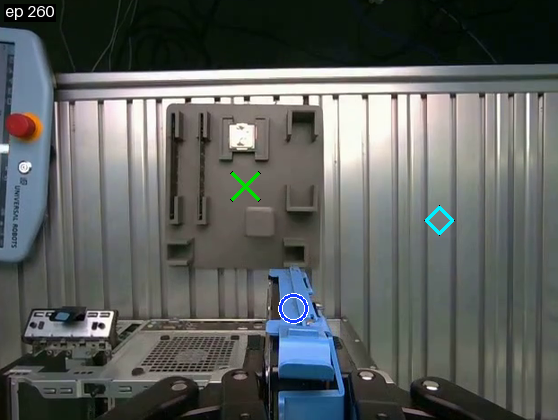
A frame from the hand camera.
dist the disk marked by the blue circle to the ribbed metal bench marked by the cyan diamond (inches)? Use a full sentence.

The segment joining the disk marked by the blue circle and the ribbed metal bench marked by the cyan diamond has a length of 15.3 inches.

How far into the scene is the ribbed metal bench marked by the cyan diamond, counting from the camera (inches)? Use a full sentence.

Judging by eye, the ribbed metal bench marked by the cyan diamond is 19.2 inches from the camera.

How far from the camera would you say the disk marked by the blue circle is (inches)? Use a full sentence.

The disk marked by the blue circle has a depth from the camera of 6.5 inches.

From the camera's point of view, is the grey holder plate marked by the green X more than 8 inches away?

Yes

